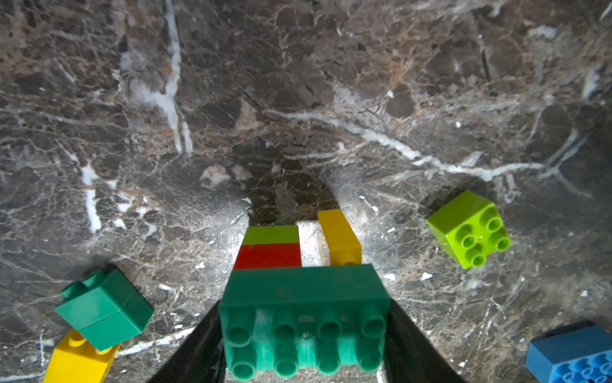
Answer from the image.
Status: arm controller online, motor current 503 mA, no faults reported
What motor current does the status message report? The reported motor current is 503 mA.
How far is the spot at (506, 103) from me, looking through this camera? It's roughly 12.5 cm from the lens.
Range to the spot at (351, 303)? Roughly 7.9 cm.
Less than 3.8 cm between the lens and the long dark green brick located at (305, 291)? nope
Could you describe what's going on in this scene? A black gripper is at the bottom of the view with a dark green toy brick between its fingers, and red, yellow and lime green pieces are just beyond it. More colourful toy bricks lie to the left and right. The surface is a dark, brownish-grey marble-like stone with pale veins.
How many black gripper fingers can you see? Two fingers
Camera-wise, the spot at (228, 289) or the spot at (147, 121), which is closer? The nearer one is the spot at (228, 289).
